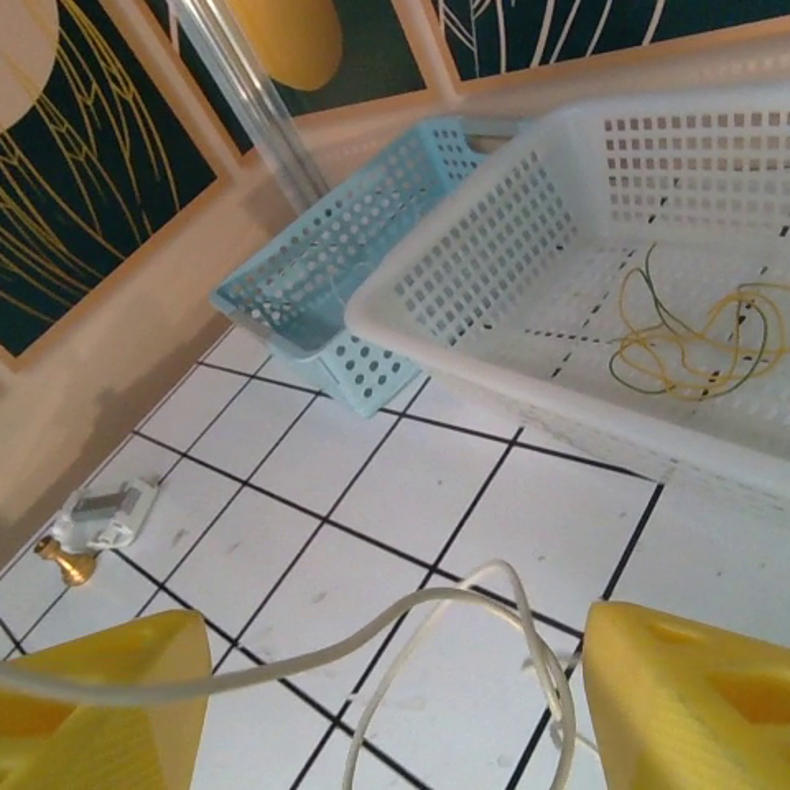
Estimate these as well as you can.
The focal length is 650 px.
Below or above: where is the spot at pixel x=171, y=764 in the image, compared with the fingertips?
Below
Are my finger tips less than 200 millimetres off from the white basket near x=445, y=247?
No
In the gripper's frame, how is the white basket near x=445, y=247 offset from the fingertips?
Right 44 millimetres / down 36 millimetres / forward 395 millimetres
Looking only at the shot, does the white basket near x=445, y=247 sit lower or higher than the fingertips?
Higher
